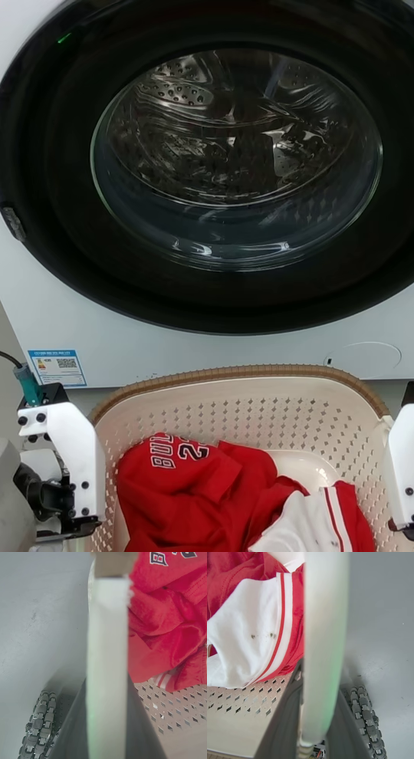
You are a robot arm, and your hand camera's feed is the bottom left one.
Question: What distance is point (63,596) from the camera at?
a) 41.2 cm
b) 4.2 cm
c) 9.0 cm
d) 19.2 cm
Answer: a

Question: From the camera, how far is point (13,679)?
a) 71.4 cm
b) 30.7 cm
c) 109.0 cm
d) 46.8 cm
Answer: d

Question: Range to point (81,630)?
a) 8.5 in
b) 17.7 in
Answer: b

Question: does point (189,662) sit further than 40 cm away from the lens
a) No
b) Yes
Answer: a

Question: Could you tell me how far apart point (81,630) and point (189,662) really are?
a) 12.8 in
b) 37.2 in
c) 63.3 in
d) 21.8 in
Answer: a

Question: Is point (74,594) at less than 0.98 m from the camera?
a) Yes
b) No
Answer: a

